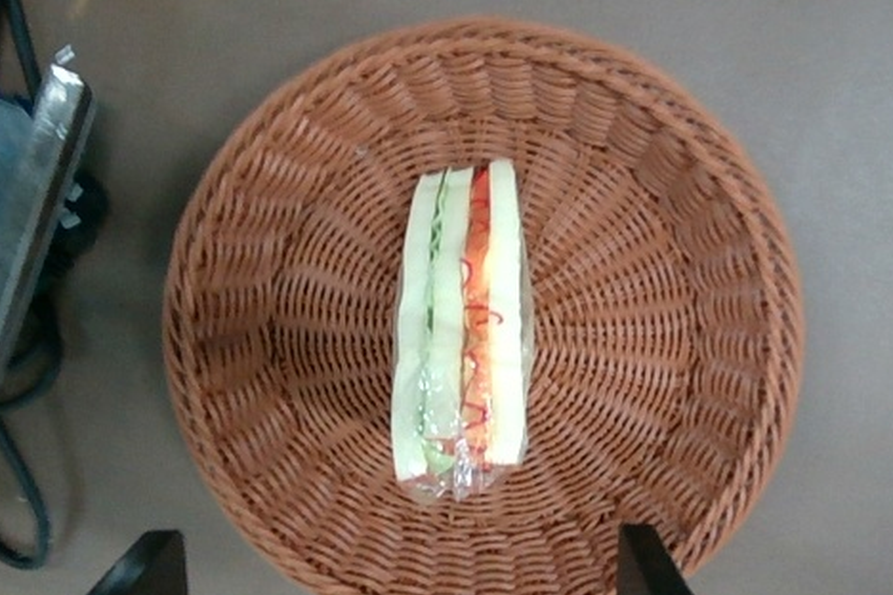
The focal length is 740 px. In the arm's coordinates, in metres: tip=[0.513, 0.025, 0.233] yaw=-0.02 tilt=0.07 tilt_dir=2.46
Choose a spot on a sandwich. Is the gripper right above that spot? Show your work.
Sandwich: pixel (464, 342)
Spot straight below the gripper: (481, 401)
Offset right in the image ≈ -0.007 m
Offset up in the image ≈ 0.020 m
Image right, in the arm's axes = (cos(yaw), sin(yaw)) = (cos(-0.02), sin(-0.02)) = (1.000, -0.020)
Image up, in the arm's axes = (-sin(yaw), cos(yaw)) = (0.020, 1.000)
Move = offset right × image right + offset up × image up = -0.007 × (1.000, -0.020) + 0.020 × (0.020, 1.000) = (-0.007, 0.020) m
Goal = tip + move = (0.513, 0.025) + (-0.007, 0.020) = (0.506, 0.045) m
Length of the move = √((-0.007)² + 0.020²) = 0.021 m
Lined up (within 0.02 m)? 0.021 ≥ 0.02, so no
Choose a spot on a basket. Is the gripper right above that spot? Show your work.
Basket: pixel (266, 346)
Spot straight below the gripper: (481, 401)
Offset right in the image ≈ -0.120 m
Offset up in the image ≈ 0.002 m
Image right, in the arm's axes = (cos(yaw), sin(yaw)) = (cos(-0.02), sin(-0.02)) = (1.000, -0.020)
Image up, in the arm's axes = (-sin(yaw), cos(yaw)) = (0.020, 1.000)
Move = offset right × image right + offset up × image up = -0.120 × (1.000, -0.020) + 0.002 × (0.020, 1.000) = (-0.120, 0.004) m
Goal = tip + move = (0.513, 0.025) + (-0.120, 0.004) = (0.393, 0.029) m
Length of the move = √((-0.120)² + 0.004²) = 0.120 m
Lined up (within 0.02 m)? 0.120 ≥ 0.02, so no
